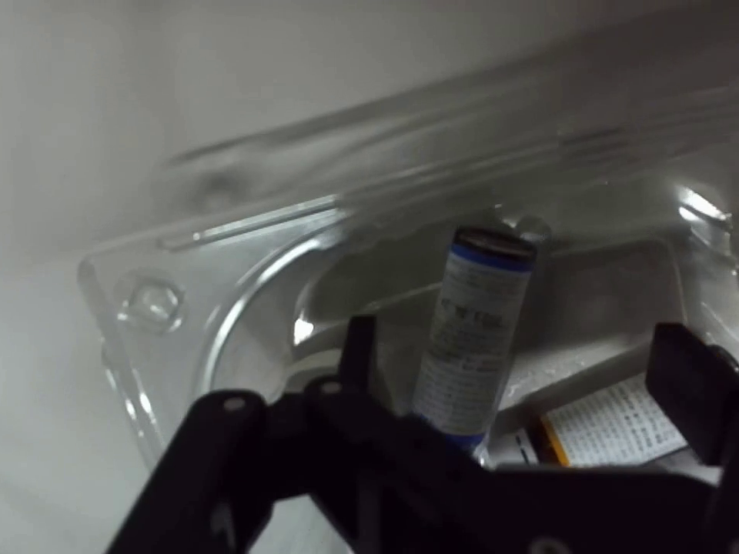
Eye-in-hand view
The spot at 444,371 appears at a camera distance of one hundred sixty-one millimetres.
The spot at 535,421 appears at a camera distance of one hundred eighty-one millimetres.
The spot at 85,119 appears at a camera distance of one hundred sixty-seven millimetres.
The spot at 132,445 appears at a camera distance of one hundred ninety millimetres.
The spot at 725,101 appears at a camera distance of one hundred sixty millimetres.
The spot at 241,265 appears at a camera distance of one hundred seventy-five millimetres.
